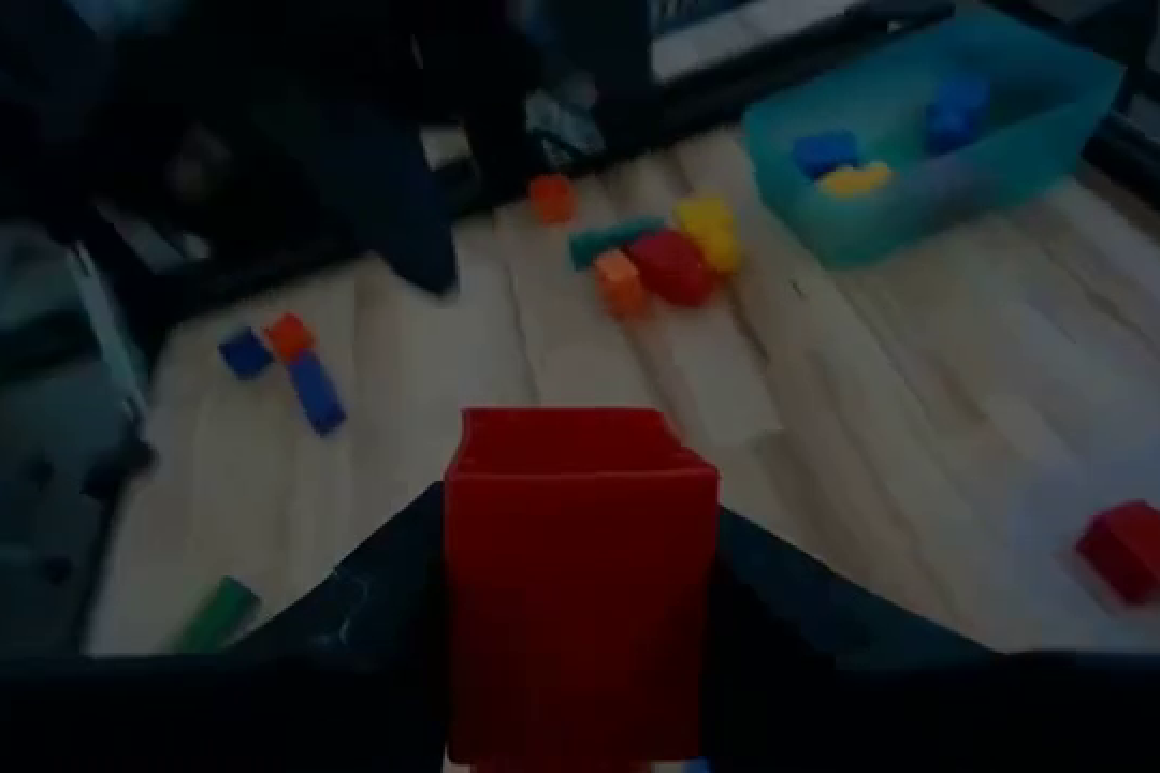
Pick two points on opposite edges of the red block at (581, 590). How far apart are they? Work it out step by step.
Real span ~ 3.1 cm
Endpoints: (447, 590), (707, 590)
Span in pixels = 707 - 447 = 260 px
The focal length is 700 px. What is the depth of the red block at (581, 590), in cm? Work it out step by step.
Depth = focal length * real span / span in pixels = 700 * 3.1 / 260 = 8.3 cm
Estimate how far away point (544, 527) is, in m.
0.08
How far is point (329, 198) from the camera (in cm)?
12.5
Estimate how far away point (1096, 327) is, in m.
0.38
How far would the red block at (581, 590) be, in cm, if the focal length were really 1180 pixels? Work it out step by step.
Depth = focal length * real span / span in pixels = 1180 * 3.1 / 260 = 14.1 cm
